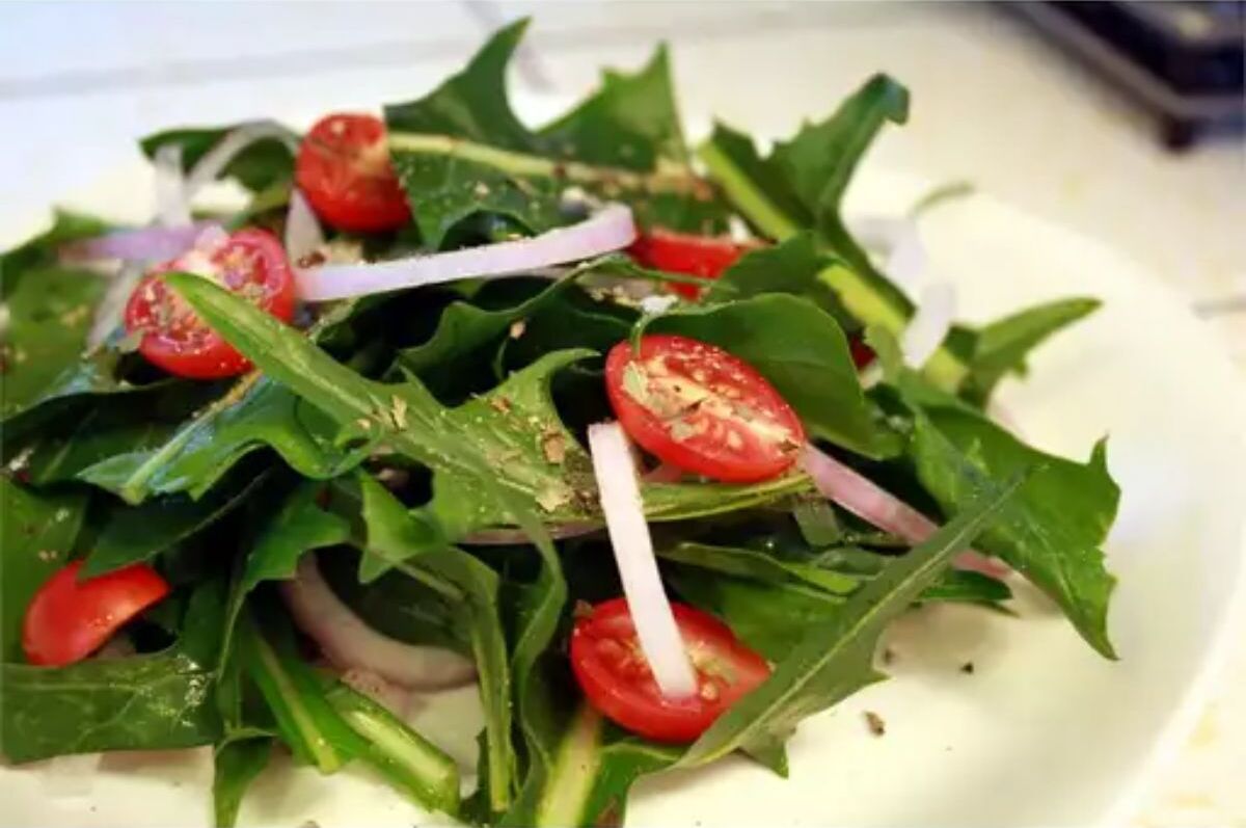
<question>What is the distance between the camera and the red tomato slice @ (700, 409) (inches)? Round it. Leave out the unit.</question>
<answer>11</answer>
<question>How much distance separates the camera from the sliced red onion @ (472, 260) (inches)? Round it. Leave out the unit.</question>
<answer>12</answer>
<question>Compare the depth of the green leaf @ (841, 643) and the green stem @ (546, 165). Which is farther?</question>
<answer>green stem</answer>
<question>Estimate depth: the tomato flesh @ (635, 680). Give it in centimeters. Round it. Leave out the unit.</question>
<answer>27</answer>
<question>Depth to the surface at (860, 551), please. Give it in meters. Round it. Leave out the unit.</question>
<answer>0.29</answer>
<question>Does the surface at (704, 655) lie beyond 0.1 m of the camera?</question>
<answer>Yes.</answer>
